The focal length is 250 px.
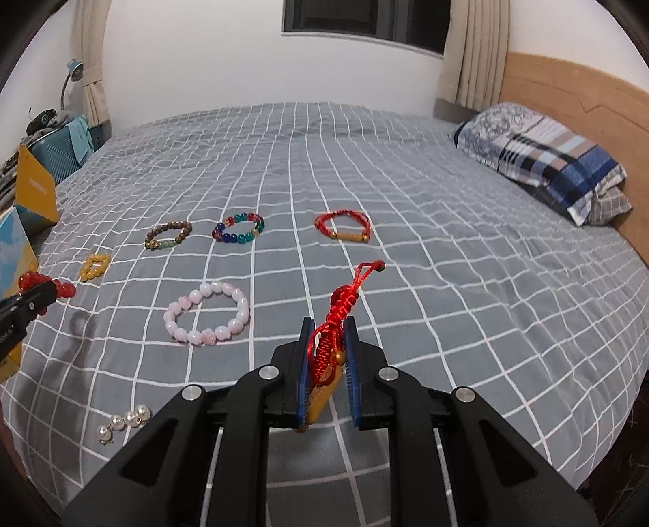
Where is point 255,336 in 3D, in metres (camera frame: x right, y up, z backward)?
(-0.059, -0.056, -0.182)

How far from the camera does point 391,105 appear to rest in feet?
3.397

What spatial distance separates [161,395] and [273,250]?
0.602 ft

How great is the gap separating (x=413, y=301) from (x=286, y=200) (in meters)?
0.234

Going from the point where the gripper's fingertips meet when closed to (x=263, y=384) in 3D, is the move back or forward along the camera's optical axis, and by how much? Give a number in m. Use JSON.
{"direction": "back", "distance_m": 0.063}

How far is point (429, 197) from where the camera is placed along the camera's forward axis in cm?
40.2

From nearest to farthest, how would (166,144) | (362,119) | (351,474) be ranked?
1. (351,474)
2. (166,144)
3. (362,119)

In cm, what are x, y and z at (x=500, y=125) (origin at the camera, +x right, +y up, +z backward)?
(59.9, 49.1, -63.6)

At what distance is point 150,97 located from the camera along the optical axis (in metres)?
0.777

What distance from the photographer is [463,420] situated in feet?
0.163

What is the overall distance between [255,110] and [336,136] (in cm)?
42.1

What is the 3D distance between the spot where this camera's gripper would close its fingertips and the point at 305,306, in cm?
8.4

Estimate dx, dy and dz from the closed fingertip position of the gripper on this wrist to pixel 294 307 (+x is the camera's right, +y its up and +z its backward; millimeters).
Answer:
(-33, 0, -79)

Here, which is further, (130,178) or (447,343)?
(130,178)

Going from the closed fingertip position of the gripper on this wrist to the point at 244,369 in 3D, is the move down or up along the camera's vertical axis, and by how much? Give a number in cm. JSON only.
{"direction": "down", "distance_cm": 3.8}

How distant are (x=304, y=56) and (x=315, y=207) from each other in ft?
3.261

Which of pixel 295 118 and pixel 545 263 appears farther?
pixel 295 118

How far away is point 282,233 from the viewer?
0.290m

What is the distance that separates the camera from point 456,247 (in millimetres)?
290

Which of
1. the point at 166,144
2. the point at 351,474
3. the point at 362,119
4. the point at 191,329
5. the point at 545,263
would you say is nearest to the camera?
the point at 351,474

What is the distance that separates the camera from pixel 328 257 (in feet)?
0.855

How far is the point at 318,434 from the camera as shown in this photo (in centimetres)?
12.5

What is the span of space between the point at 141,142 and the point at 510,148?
135.6cm

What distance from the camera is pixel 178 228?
0.927ft

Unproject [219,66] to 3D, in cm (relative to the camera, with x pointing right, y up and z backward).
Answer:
(-51.1, 90.3, -78.9)

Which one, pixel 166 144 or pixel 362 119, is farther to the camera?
pixel 362 119

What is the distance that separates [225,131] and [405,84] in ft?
2.868
